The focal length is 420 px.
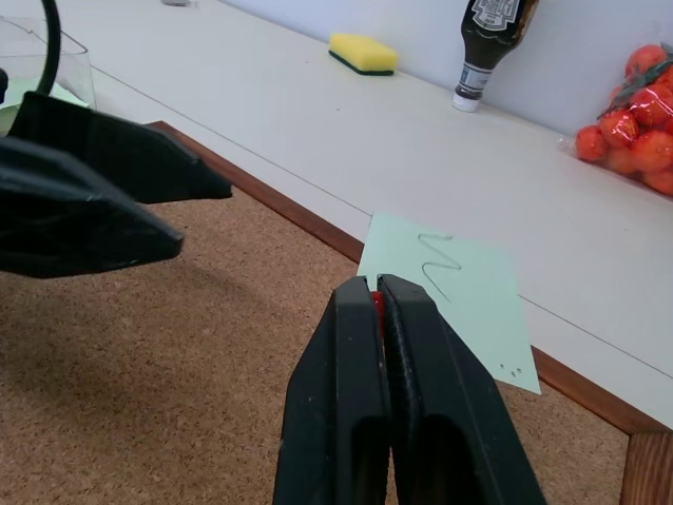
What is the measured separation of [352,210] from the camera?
1.053 ft

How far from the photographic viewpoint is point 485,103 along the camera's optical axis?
1.989 ft

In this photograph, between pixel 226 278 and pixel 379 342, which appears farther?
pixel 226 278

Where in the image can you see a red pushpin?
[377,299]

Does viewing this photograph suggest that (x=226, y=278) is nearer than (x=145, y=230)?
No

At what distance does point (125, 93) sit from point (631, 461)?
1.558ft

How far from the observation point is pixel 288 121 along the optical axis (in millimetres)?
425

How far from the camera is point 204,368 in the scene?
17.7cm

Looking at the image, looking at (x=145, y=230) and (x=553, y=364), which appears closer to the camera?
(x=145, y=230)

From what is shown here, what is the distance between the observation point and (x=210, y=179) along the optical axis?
0.161 m

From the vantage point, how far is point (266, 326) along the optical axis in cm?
20.1

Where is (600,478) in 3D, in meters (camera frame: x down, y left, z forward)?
(0.096, -0.112, 0.174)

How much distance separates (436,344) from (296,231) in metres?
0.203

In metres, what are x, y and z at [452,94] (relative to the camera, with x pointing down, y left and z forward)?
(-0.236, -0.172, 0.615)

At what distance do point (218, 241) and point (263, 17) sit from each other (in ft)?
2.246

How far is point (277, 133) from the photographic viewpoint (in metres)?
0.397

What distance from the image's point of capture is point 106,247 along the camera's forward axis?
0.347ft

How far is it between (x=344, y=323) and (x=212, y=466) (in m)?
0.109
